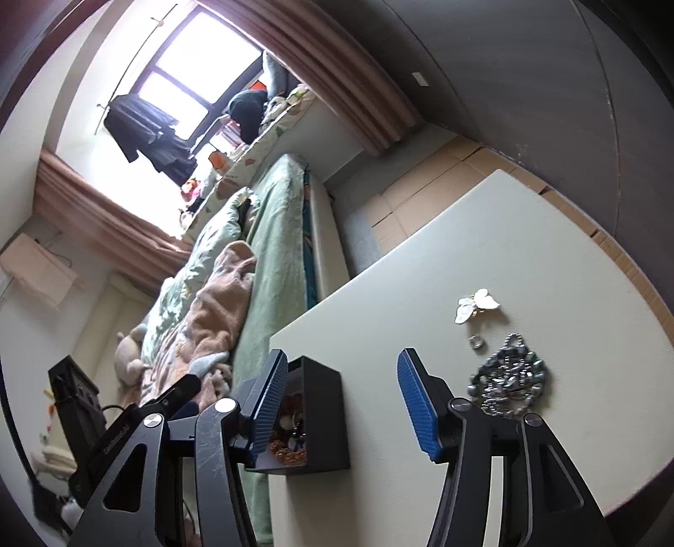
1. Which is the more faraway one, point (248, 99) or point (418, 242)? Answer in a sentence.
In this photo, of point (248, 99) and point (418, 242), the more distant one is point (248, 99).
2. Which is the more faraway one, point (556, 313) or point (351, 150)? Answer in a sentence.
In this photo, of point (556, 313) and point (351, 150), the more distant one is point (351, 150).
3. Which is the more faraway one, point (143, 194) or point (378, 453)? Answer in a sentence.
In this photo, of point (143, 194) and point (378, 453), the more distant one is point (143, 194).
